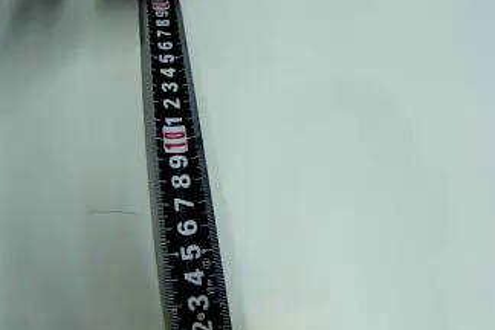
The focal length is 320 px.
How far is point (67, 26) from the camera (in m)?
0.183
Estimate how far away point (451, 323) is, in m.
0.123
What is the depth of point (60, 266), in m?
0.140
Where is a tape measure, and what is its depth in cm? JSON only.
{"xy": [185, 236], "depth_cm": 12.5}
